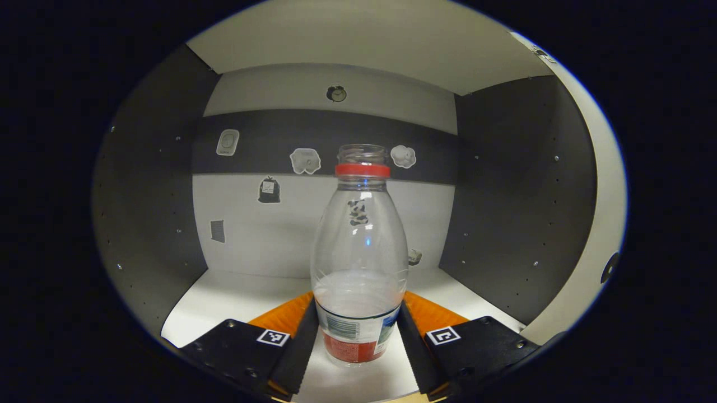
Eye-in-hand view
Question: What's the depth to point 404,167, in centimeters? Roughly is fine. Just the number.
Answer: 29

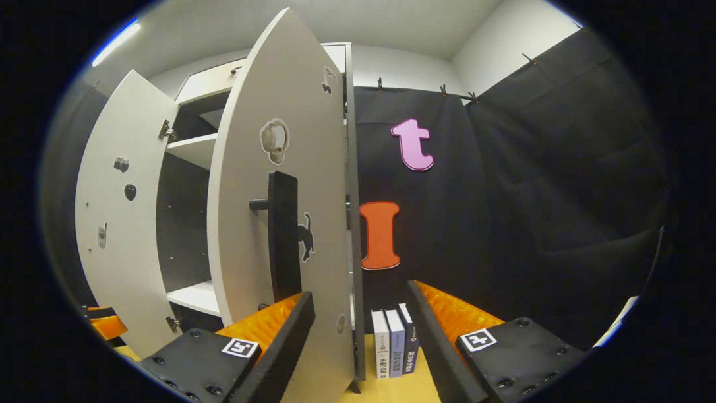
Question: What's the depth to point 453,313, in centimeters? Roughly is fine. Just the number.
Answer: 9

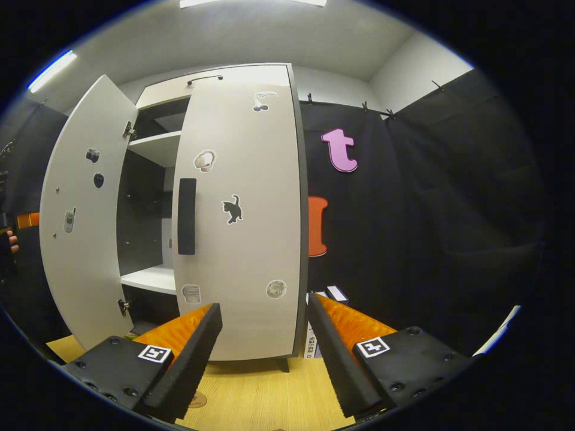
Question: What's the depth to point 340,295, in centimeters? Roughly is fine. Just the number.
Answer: 55

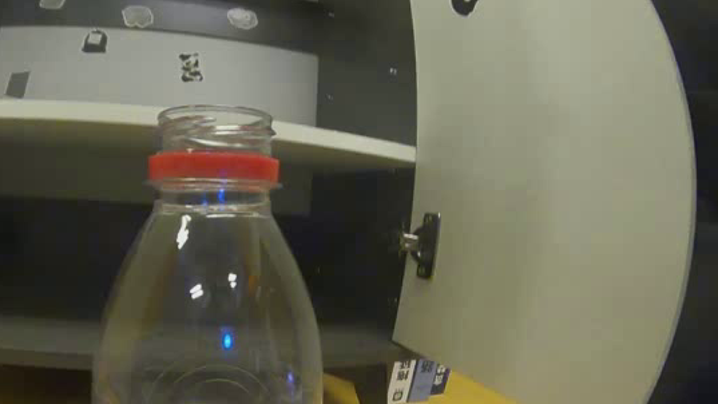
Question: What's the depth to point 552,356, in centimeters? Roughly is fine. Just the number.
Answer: 25

